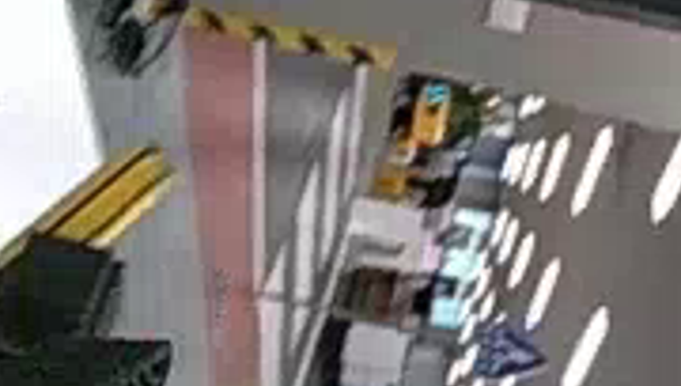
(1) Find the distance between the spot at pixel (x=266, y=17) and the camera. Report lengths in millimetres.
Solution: Approx. 2938 mm
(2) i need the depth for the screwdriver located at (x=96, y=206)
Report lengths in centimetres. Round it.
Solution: Approx. 30 cm
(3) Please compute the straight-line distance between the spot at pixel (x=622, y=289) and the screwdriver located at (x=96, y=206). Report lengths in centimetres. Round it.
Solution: Approx. 647 cm
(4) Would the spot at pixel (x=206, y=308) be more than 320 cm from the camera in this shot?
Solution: Yes
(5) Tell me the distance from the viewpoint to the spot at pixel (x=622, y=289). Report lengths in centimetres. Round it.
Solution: Approx. 629 cm
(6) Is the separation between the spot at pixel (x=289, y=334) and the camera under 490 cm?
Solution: No
